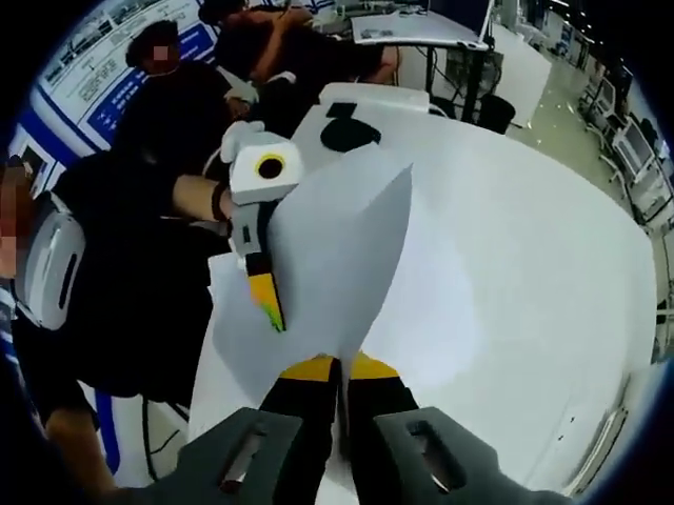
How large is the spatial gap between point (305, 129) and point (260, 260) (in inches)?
11.34

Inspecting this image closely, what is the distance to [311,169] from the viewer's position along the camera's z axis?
32.0 centimetres

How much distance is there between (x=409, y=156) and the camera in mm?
300

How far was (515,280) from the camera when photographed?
21.5 cm

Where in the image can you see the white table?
(527, 316)

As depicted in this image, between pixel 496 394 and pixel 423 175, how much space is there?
0.31m

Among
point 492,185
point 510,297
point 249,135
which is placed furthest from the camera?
point 492,185

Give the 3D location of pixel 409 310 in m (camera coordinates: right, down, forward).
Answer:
(0.080, 0.062, 0.234)

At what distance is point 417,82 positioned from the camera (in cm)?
108.2

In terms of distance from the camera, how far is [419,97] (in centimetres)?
33.3

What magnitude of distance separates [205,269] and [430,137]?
1.438ft

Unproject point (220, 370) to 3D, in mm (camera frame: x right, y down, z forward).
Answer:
(-160, 158, 244)

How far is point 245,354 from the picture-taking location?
0.24 meters

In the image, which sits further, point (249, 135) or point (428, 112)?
point (428, 112)

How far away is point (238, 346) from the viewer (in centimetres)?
24.2

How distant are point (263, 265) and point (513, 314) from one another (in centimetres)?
28.7

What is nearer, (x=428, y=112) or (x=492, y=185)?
(x=492, y=185)

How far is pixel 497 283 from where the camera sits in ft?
0.72
